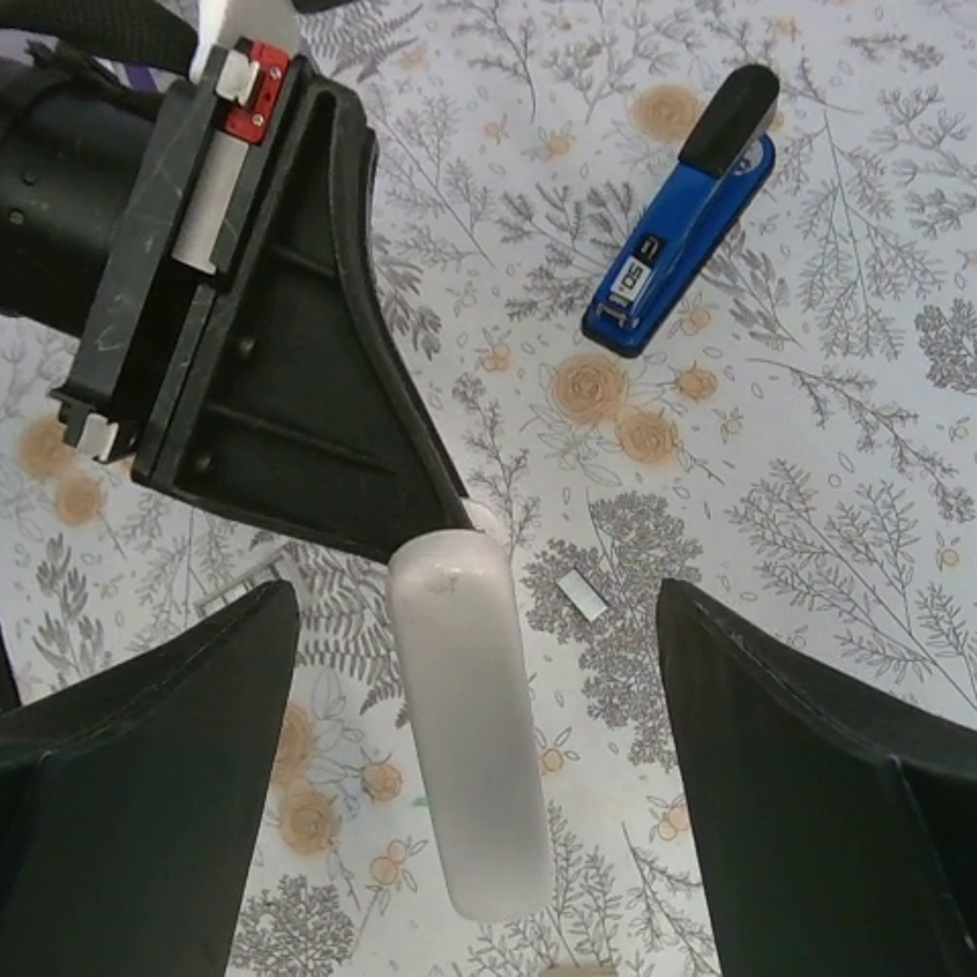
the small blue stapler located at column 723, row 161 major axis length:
154 mm
